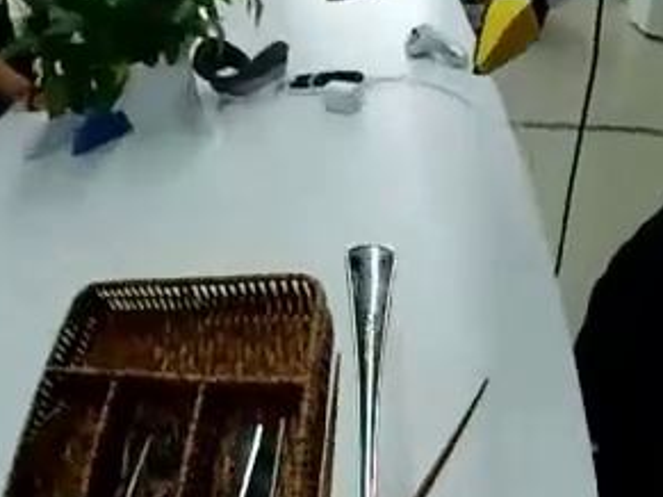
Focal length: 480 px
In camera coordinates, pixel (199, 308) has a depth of forty-four centimetres.
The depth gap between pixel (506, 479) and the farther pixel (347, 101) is thirty-seven centimetres.
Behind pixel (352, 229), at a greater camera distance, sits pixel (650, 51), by one hundred ninety-one centimetres.
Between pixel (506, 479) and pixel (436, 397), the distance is nine centimetres.
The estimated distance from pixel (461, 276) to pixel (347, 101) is thirty-five centimetres.
